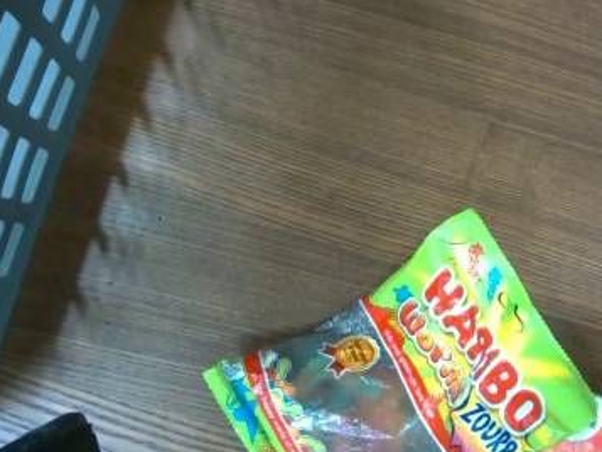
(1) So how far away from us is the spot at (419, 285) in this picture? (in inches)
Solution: 11.3
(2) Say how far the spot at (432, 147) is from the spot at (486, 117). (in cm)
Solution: 4.0
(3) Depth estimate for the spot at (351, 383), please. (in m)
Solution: 0.279
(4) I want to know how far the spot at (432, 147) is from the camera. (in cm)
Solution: 32.7
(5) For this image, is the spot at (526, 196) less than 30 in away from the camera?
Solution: Yes.
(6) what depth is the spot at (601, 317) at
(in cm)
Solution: 31.6
